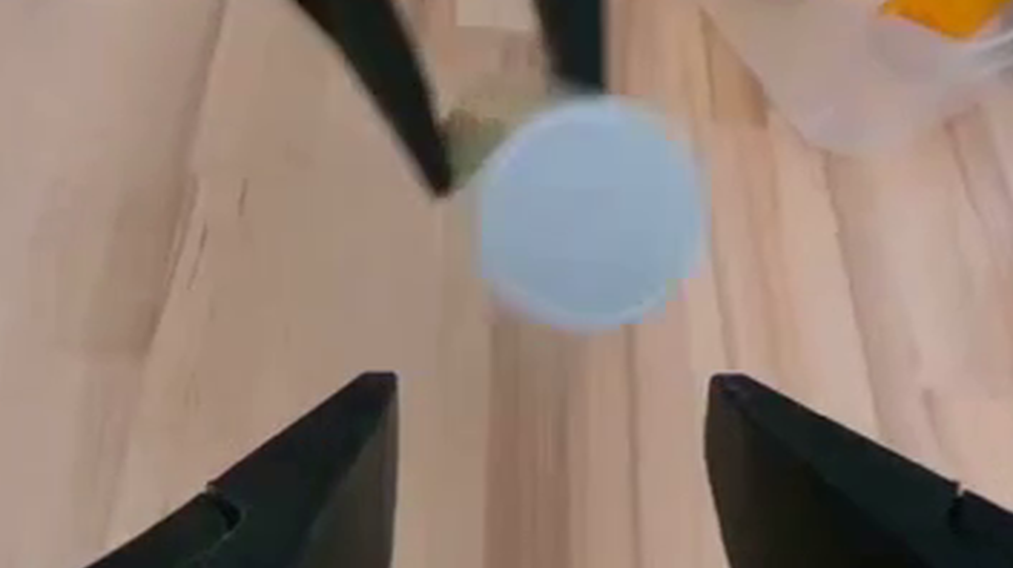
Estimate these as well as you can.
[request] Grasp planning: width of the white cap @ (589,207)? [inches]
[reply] About 1.0 in across.
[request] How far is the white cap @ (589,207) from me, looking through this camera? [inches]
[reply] Looks like 4.2 in.
